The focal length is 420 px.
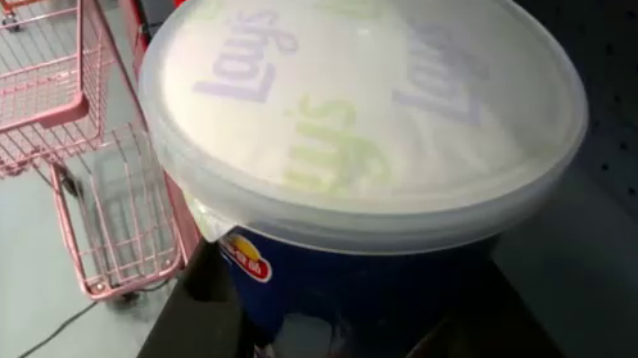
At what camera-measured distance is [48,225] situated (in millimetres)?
1311

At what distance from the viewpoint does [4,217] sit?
1.333m

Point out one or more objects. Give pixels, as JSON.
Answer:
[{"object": "pink cart", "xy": [53, 127]}, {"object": "lid", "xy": [367, 95]}]

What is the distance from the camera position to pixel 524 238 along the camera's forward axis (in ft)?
1.020

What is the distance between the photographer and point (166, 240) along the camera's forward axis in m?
1.283

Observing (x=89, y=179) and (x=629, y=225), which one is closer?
(x=629, y=225)

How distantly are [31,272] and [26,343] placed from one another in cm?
21.6

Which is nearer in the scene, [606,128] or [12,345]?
[606,128]

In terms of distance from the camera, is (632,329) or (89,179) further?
(89,179)

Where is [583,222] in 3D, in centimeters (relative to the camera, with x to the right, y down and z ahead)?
(19.3, 3.2, 31.8)

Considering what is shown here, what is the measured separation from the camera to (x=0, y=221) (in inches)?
52.12

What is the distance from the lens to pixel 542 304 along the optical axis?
0.917 ft

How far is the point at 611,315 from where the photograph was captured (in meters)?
0.276

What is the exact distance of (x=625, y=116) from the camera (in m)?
0.308

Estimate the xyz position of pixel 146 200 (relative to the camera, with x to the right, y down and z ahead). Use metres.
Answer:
(-0.571, 0.075, 1.380)

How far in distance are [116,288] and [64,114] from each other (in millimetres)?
611

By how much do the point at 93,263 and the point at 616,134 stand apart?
4.206 feet

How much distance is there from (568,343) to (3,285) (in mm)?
1453
